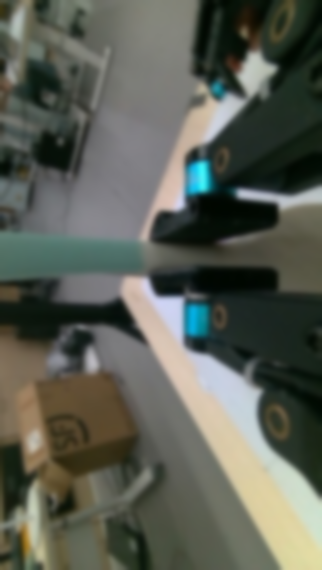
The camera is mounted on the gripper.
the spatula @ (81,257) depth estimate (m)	0.09
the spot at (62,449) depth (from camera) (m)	1.51
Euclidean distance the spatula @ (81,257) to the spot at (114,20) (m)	3.36
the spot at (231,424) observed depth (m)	0.42
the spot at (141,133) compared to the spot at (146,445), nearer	spot at (146,445)
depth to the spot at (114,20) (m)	2.52
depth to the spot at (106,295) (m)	2.33
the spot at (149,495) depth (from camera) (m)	1.63
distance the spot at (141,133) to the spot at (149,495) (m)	2.25
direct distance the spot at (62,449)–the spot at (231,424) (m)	1.42
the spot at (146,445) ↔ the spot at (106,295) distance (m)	1.13
